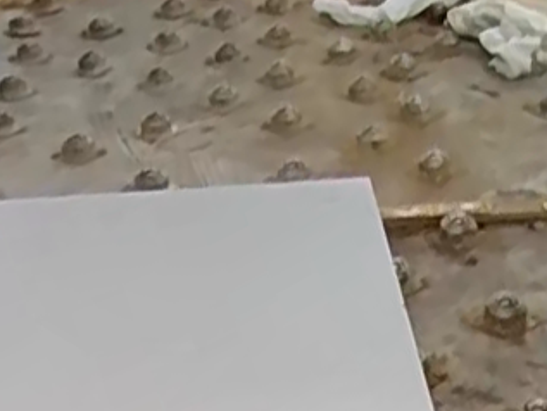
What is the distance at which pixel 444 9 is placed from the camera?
104.1cm

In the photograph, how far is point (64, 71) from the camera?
3.232ft

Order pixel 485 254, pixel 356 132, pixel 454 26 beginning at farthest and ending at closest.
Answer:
pixel 454 26, pixel 356 132, pixel 485 254

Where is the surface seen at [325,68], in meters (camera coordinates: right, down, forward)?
(0.050, -0.132, 0.954)

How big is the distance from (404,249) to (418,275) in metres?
0.029

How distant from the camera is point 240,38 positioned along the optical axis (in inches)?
41.99

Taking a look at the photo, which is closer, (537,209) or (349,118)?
(537,209)

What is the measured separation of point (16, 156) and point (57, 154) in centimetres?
3.7

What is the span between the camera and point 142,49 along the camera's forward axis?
3.312 ft

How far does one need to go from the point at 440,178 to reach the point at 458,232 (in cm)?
8.8

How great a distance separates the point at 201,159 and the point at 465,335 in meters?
0.304

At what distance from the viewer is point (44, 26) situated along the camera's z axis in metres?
1.079

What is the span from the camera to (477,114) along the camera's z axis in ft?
2.864

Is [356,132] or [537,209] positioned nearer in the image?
[537,209]

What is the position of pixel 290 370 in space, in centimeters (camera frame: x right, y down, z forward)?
(0.9, 8.8, 52.9)

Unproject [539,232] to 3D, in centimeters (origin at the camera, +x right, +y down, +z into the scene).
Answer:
(19.4, 2.0, 71.8)

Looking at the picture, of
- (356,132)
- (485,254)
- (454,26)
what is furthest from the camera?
(454,26)

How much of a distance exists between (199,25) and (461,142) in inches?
14.03

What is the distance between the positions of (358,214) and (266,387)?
0.600 feet

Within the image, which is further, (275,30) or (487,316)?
(275,30)

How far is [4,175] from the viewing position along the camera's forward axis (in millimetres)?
810

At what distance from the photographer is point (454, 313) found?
64.5 centimetres

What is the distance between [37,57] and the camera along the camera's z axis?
3.370 feet
